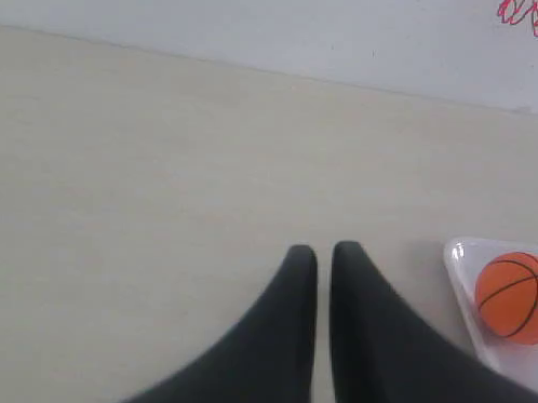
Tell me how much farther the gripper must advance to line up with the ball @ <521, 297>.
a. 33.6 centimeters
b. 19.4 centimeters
b.
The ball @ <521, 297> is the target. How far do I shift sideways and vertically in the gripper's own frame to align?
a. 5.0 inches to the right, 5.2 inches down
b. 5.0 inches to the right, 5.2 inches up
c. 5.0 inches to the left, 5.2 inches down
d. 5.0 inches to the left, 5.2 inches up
a.
